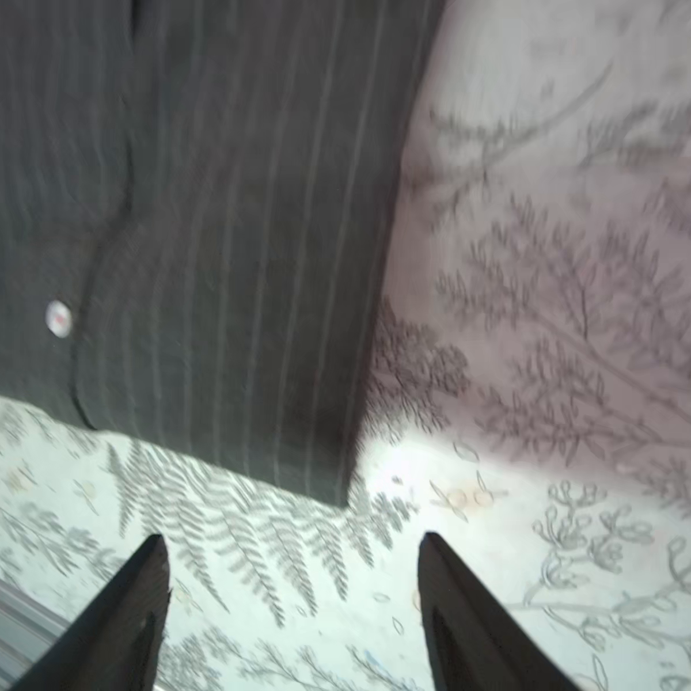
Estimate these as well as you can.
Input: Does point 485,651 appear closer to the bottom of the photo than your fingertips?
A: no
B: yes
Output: B
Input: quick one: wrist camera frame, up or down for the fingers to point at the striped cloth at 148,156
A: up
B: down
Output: A
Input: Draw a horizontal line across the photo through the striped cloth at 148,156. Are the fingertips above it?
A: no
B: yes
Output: A
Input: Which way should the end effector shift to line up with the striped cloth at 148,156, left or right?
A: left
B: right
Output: A
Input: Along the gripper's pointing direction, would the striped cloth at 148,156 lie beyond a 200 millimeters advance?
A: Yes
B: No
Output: B
